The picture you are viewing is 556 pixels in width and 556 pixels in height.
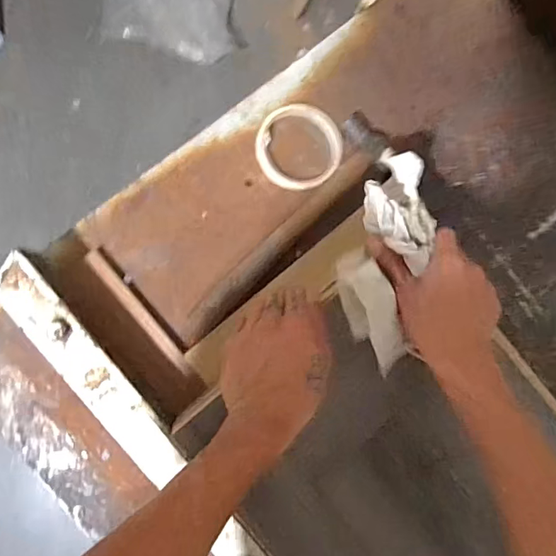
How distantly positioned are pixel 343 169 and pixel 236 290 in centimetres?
17.1

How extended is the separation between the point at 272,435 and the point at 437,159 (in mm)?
361

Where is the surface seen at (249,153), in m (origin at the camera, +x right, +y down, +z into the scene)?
(-0.031, -0.134, 0.540)

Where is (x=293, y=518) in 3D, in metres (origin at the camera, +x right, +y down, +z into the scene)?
(0.014, 0.210, 0.450)

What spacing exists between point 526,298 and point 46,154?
1.189 metres

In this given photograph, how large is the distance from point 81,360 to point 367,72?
424 millimetres

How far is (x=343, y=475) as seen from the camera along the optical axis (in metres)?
0.454

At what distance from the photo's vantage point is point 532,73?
22.49 inches

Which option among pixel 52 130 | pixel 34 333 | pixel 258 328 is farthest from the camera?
pixel 52 130

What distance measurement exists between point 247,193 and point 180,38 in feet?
3.052

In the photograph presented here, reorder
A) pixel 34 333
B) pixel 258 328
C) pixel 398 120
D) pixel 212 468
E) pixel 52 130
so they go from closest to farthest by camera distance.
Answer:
pixel 212 468, pixel 258 328, pixel 34 333, pixel 398 120, pixel 52 130

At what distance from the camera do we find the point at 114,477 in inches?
20.32

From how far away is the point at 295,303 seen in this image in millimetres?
432

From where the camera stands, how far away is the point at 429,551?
0.455 m

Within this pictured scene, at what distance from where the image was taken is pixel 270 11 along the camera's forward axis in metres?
1.361

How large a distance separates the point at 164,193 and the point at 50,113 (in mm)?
965

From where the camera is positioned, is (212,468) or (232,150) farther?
(232,150)

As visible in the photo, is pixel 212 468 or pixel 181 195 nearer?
pixel 212 468

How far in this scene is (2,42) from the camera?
1.284m

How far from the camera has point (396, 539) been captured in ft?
1.499

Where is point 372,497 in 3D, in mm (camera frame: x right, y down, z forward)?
(85, 196, 457)

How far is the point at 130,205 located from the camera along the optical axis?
0.523m
